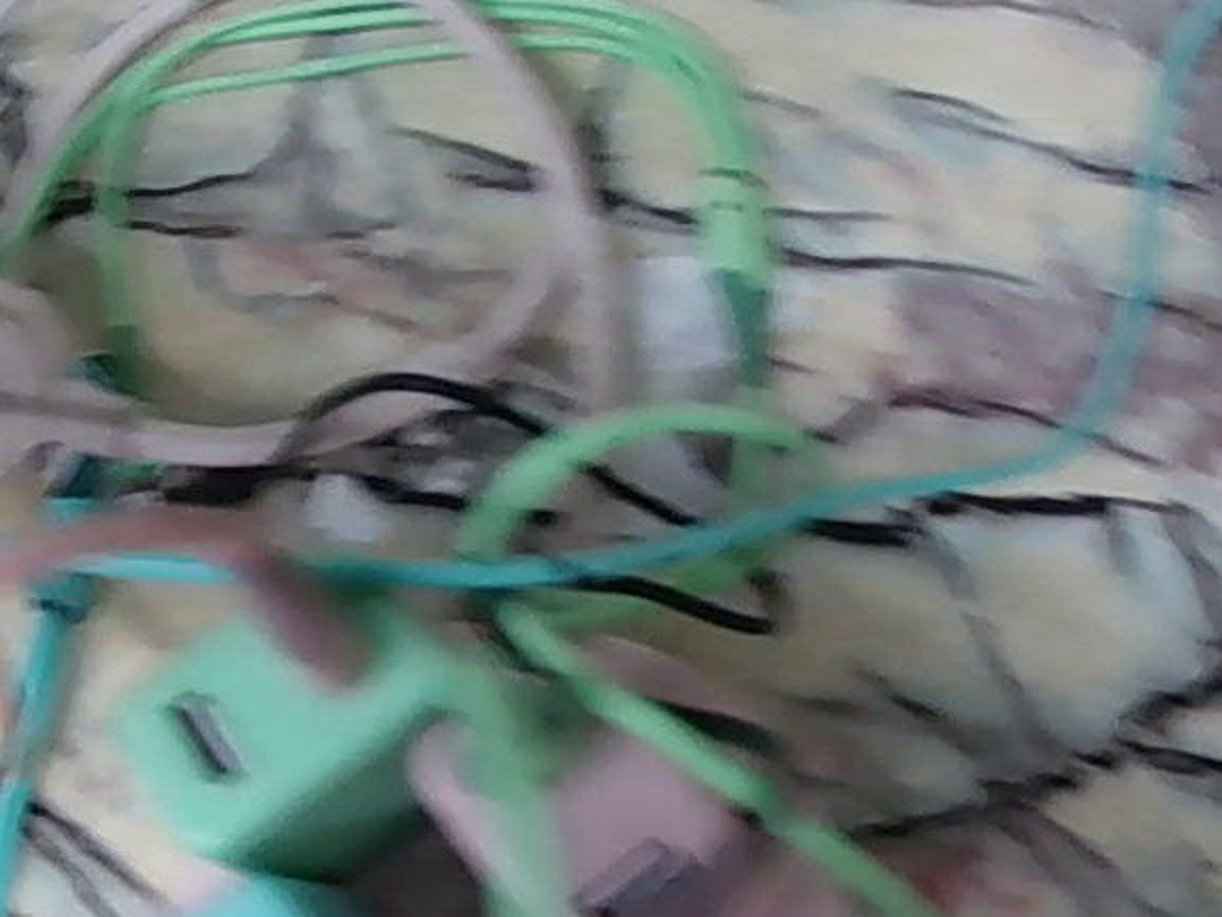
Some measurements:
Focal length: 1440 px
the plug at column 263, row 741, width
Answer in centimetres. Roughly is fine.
about 4 centimeters
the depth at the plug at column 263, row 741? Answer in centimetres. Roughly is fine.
about 17 centimeters
